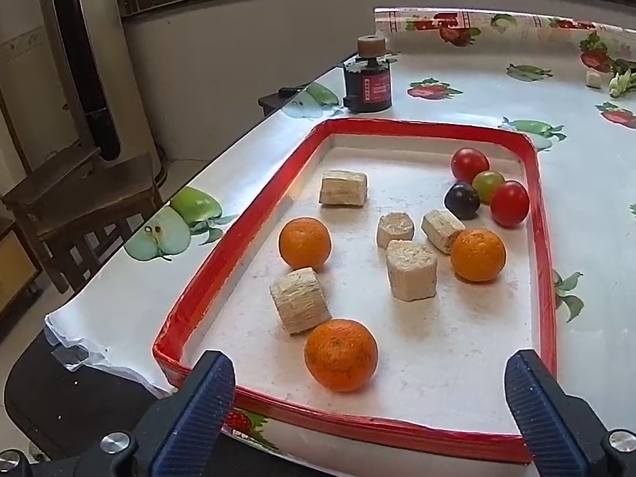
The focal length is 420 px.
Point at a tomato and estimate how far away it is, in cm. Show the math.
Location: (509, 200)
Edge pixels: (510, 180), (510, 227)
Size in the image = 227 - 180 = 47 px
Actual size ≈ 3.4 cm
Depth = focal length * actual size / size in the image = 420 * 3.4 / 47 = 30.4 cm
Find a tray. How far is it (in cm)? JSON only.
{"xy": [432, 394], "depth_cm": 20.4}
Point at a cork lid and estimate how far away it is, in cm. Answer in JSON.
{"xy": [368, 46], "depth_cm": 45.3}
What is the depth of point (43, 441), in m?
0.18
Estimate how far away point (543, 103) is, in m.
0.50
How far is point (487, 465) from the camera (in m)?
0.17
